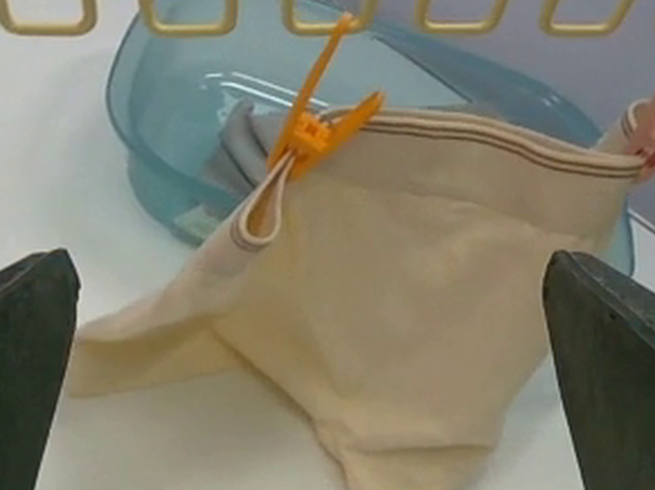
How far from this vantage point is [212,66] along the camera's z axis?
0.67m

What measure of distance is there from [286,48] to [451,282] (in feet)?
1.11

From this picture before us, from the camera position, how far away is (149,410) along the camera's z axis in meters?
0.47

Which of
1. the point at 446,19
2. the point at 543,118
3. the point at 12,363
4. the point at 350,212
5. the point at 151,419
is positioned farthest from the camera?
the point at 446,19

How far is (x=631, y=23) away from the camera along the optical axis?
0.79 m

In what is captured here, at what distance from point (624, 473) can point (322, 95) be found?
1.991ft

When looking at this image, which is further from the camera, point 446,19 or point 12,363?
point 446,19

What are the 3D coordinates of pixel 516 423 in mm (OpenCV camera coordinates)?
(116, 109, 547)

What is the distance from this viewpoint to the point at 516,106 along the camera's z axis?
70.5cm

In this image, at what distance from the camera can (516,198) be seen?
0.38m

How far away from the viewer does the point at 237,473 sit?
1.494 feet

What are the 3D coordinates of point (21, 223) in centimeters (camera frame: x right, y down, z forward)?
(-18.2, -1.3, 52.7)

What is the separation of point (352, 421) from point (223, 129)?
8.88 inches

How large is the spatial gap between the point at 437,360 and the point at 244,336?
4.12 inches

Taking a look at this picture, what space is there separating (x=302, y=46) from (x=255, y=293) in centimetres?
30.9

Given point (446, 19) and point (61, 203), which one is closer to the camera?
point (61, 203)

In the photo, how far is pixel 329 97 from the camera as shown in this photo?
701mm

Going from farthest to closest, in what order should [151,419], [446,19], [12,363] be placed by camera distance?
[446,19] > [151,419] > [12,363]

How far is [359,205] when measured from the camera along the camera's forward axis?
0.39 meters

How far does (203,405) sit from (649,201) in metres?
0.54

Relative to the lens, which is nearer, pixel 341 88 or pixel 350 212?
pixel 350 212

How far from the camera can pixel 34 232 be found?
525 millimetres

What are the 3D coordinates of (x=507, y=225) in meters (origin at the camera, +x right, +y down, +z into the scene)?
(0.079, -0.009, 0.385)
